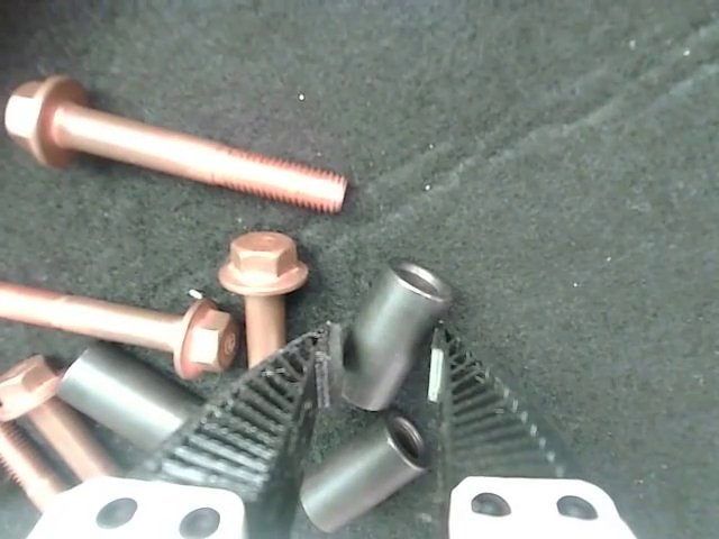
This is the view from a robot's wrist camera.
Estimate the distance from the camera to the sleeve located at <392, 326>.
A: 0.068 m B: 0.517 m C: 0.263 m D: 0.134 m
Answer: D
Distance of the spot at <509, 335> from the lens?
A: 0.056 m B: 0.149 m C: 0.091 m
Answer: B
Distance of the spot at <237, 391> from the lens?
A: 0.259 m B: 0.106 m C: 0.166 m
Answer: B
Compute the depth of the spot at <643, 225> in camera coordinates.
A: 0.036 m B: 0.069 m C: 0.133 m
Answer: C
How far are the spot at <83, 230> and the sleeve located at <392, 326> from each other?
A: 0.153 m B: 0.099 m
Answer: B
